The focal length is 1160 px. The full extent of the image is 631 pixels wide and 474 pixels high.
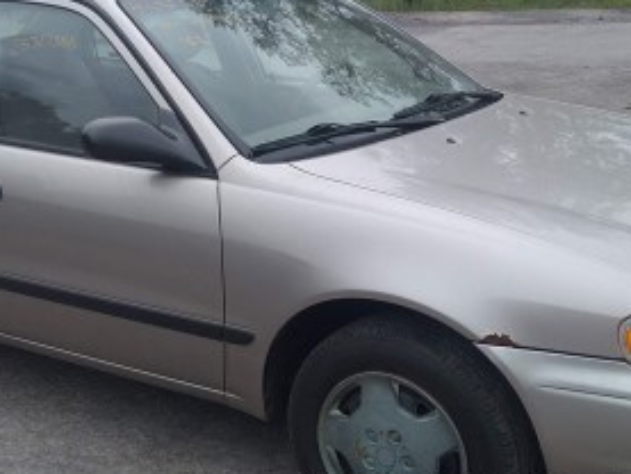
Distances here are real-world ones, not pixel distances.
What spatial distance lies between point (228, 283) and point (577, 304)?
1018 millimetres

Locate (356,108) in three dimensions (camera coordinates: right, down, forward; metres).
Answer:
(0.13, -0.42, 3.81)

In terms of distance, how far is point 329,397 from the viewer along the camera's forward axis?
3.22 m

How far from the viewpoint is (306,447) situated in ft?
10.9

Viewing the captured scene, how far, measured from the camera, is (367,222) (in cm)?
311

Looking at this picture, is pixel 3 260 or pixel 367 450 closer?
pixel 367 450

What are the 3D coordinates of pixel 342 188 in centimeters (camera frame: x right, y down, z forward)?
(8, -14, 324)

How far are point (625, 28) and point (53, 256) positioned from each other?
15.7 meters

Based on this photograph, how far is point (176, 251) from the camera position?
343cm

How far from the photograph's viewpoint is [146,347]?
361 cm

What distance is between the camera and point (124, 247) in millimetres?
3536

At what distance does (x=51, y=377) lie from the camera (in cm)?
453

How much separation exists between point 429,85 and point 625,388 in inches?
68.1

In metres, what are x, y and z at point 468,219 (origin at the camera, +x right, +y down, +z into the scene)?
(0.40, -0.05, 3.05)

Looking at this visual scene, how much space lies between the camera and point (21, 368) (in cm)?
463

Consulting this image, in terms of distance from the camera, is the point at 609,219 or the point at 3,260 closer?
the point at 609,219

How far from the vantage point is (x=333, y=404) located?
3240mm

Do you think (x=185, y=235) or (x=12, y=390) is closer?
(x=185, y=235)

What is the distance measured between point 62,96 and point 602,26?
52.7ft

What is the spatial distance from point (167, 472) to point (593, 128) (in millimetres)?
1888

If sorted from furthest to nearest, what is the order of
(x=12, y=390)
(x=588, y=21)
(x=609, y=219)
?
(x=588, y=21)
(x=12, y=390)
(x=609, y=219)

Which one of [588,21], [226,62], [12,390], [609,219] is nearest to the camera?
[609,219]

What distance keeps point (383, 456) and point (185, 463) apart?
2.97 feet
